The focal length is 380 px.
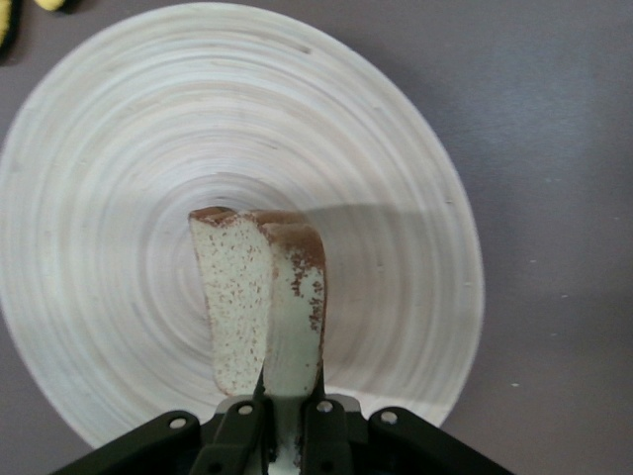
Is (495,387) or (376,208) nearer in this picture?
(376,208)

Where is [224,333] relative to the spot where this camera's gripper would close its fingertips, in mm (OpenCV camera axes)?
(-41, -8, 45)

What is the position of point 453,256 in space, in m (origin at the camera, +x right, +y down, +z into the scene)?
(0.069, 0.009, 0.196)

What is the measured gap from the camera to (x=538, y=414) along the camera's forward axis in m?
0.239

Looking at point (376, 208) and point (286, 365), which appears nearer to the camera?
point (286, 365)

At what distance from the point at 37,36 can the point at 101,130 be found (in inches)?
4.06

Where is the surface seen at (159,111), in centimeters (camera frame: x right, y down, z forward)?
(-9.4, -7.5, 22.4)

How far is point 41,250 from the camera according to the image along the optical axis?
255 millimetres

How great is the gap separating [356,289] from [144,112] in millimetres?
164

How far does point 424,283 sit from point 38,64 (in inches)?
11.83

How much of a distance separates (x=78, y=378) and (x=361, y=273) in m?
0.213

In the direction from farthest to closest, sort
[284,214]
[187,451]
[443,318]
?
1. [443,318]
2. [284,214]
3. [187,451]

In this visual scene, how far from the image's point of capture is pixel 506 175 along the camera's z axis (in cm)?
21.8

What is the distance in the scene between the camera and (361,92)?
0.618ft

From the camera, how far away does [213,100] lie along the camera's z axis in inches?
8.50

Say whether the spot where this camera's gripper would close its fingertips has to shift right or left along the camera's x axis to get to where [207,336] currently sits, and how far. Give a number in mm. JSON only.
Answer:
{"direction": "left", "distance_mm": 66}

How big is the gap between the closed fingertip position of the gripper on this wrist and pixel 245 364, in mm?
45

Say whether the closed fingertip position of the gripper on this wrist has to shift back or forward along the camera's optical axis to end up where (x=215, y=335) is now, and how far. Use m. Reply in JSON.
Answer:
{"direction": "forward", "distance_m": 0.056}

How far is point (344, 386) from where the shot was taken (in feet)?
0.778

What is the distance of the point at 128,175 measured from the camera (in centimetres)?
24.2

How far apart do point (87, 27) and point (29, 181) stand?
0.111 m

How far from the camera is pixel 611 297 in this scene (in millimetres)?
218

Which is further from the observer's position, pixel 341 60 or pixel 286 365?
pixel 341 60

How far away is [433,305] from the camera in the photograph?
208mm

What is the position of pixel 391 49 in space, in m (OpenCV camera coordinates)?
(0.042, -0.109, 0.220)

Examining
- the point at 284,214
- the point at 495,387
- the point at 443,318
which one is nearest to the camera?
the point at 284,214

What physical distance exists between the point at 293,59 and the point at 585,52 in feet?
0.503
